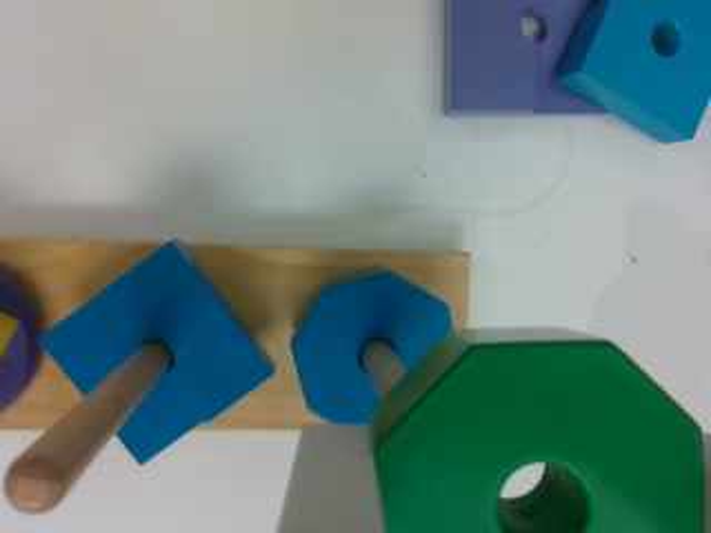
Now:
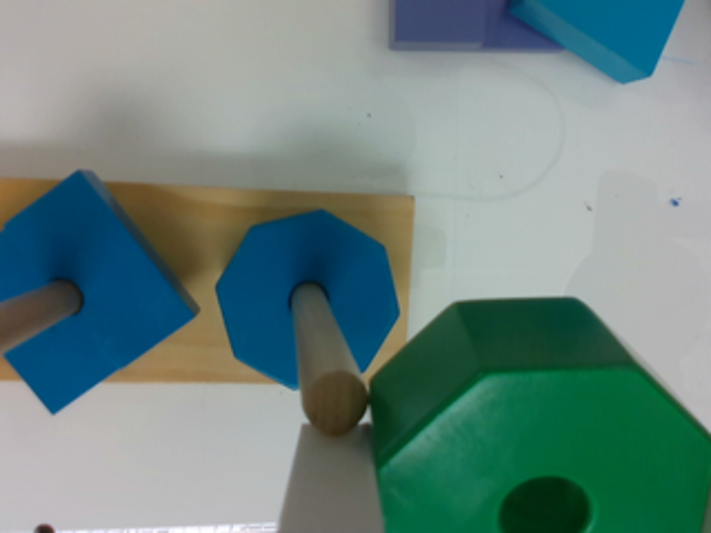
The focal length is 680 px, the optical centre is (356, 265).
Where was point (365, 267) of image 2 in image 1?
[429, 324]
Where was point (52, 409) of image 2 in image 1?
[140, 460]
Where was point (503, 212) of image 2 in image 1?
[552, 264]
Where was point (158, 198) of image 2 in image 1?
[234, 259]
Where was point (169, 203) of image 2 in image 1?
[244, 263]
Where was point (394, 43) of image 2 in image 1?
[449, 110]
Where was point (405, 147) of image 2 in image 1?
[459, 205]
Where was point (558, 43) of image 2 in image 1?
[603, 108]
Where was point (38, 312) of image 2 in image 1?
[145, 378]
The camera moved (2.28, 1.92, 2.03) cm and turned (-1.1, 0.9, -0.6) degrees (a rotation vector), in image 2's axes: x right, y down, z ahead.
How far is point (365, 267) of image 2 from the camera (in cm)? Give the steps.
Same point in image 1: (429, 324)
Lens distortion: small
With the camera's turn undone = (429, 324) rotated by (1.1, -0.9, 0.6) degrees = (418, 311)
Parallax in x = 418 - 365 = 53 px
Pixels from centre = 418 - 356 = 62 px
Depth = (focal length * move right - pixels from centre * move ahead) / parallax = (680 * 2.28 - 62 * 2.03) / 53 = (1550.4 - 125.86) / 53 = 1424.54 / 53 = 26.9 cm
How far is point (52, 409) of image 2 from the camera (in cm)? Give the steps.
Same point in image 1: (140, 460)
Lens distortion: small
With the camera's turn undone = (140, 460) rotated by (1.1, -0.9, 0.6) degrees = (127, 445)
Parallax in x = 127 - 52 = 75 px
Pixels from centre = 127 - 356 = -229 px
Depth = (focal length * move right - pixels from centre * move ahead) / parallax = (680 * 2.28 - (-229) * 2.03) / 75 = (1550.4 - (-464.87)) / 75 = 2015.27 / 75 = 26.9 cm
